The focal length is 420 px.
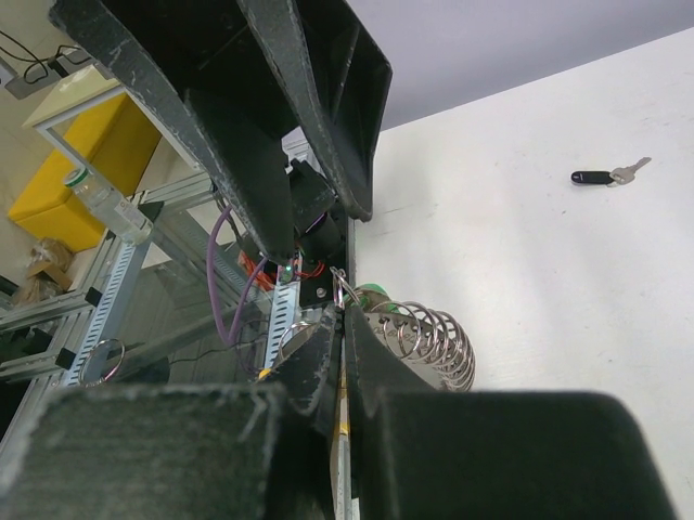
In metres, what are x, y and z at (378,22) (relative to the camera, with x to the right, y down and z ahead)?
(0.049, -0.385, 0.670)

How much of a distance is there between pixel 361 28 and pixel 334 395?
0.490 ft

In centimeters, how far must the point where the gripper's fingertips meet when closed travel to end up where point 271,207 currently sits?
5.2

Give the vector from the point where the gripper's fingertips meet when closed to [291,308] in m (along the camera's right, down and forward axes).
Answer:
(-0.078, 0.045, 0.433)

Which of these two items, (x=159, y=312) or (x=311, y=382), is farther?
(x=159, y=312)

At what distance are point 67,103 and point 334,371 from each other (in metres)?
2.206

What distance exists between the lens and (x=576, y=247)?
47.7 cm

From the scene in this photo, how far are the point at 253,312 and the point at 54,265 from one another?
2.165m

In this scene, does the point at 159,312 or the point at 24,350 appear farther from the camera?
the point at 159,312

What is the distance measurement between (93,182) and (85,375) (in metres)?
0.336

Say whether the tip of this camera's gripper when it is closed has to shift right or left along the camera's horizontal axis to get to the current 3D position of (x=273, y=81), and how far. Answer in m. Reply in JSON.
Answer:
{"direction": "left", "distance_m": 0.031}

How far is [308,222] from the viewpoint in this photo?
20.58 inches

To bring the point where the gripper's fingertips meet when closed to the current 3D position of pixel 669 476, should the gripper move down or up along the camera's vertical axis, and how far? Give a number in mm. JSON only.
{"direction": "down", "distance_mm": 150}

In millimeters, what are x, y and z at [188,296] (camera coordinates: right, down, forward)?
(-372, 77, 975)

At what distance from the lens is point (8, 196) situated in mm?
2292

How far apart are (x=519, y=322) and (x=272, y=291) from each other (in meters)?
0.350

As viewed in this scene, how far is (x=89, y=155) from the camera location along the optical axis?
233.0 cm

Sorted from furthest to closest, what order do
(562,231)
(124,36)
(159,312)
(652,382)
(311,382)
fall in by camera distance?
(159,312) > (562,231) > (652,382) > (124,36) > (311,382)

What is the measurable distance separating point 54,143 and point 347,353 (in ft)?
7.558

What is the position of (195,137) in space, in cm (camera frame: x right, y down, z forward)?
(-5.6, -4.6, 15.3)

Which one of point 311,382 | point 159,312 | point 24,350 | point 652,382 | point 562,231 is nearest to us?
point 311,382

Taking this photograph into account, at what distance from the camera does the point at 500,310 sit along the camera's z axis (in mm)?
465

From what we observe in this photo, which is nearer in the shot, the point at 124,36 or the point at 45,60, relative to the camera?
the point at 124,36

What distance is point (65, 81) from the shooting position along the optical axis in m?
2.034

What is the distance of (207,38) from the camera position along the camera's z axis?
0.537ft

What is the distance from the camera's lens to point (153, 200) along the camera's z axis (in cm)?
91.4

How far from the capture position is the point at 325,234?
57.0 cm
